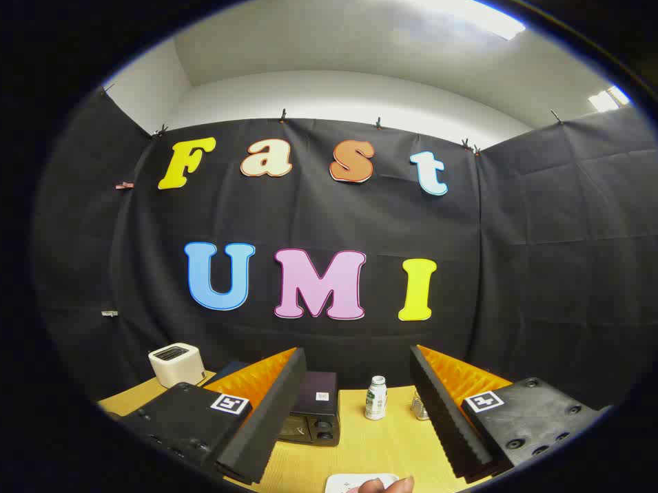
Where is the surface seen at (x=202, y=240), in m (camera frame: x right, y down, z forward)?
(-0.517, -0.032, 0.814)

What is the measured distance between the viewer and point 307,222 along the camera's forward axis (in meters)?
0.847

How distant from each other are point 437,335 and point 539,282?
51.0 cm

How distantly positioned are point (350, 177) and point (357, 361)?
85.7 centimetres

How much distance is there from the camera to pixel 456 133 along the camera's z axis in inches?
40.24

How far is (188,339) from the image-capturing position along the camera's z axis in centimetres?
76.2

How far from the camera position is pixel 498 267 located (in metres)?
0.771

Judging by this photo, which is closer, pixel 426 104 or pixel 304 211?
pixel 304 211

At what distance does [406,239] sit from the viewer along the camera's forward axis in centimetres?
85.5

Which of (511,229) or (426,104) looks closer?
(511,229)

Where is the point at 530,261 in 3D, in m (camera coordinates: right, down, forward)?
(0.774, 0.058, 0.618)

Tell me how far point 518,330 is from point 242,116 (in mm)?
1732

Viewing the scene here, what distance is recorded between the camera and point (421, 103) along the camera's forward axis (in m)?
1.050

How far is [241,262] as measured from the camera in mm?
819

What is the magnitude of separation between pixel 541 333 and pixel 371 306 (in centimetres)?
71.6

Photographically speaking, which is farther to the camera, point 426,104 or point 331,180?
point 426,104

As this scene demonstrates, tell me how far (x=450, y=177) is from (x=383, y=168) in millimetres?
339

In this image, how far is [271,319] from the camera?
0.804 meters

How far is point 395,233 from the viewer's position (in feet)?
2.805

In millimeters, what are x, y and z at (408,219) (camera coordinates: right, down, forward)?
(320, -129, 868)

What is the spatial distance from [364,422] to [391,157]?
114.6 centimetres
